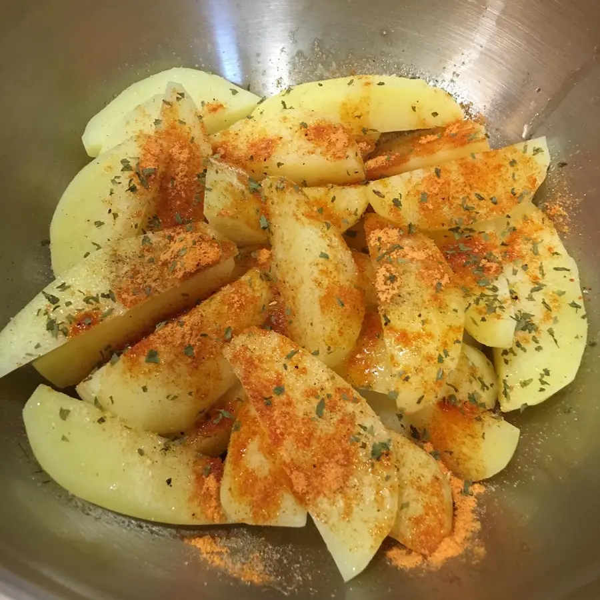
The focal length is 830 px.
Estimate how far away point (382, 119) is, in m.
0.347
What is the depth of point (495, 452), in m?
0.294
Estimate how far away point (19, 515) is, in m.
0.275
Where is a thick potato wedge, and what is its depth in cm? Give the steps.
Position in the image: (323, 445)
Endpoints: (255, 329), (379, 547)
Apparent span = sqrt((379 - 255)^2 + (547 - 329)^2) = 251 px
Real span ≈ 8.3 cm
Depth = focal length * real span / apparent span = 830 * 8.3 / 251 = 27.4 cm
